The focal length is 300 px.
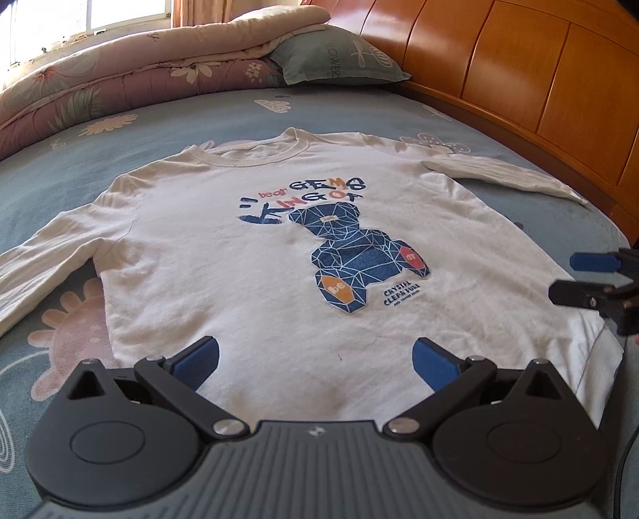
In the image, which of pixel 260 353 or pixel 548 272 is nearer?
pixel 260 353

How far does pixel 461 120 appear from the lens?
733mm

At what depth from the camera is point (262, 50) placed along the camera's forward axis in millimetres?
742

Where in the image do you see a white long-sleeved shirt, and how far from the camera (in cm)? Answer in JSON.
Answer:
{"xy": [248, 279], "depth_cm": 21.6}

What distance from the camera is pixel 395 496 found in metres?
0.04

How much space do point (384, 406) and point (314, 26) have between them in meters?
1.06

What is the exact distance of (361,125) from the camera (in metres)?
0.53

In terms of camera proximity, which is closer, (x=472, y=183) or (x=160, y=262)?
(x=160, y=262)

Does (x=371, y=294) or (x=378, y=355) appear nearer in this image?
(x=378, y=355)

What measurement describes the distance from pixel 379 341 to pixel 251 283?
0.10 metres

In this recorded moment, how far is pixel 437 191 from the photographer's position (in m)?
0.35

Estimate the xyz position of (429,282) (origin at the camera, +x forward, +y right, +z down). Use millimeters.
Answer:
(231, 92, 10)

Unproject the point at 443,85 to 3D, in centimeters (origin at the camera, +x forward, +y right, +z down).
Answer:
(74.5, 40.0, -58.0)

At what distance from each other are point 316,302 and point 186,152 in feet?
0.95

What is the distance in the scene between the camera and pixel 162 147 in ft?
1.29

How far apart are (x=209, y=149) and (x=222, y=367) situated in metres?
0.34

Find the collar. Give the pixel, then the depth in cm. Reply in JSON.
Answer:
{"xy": [248, 155], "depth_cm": 37.1}

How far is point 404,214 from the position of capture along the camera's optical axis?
0.982 ft

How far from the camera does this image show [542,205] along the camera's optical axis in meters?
0.38
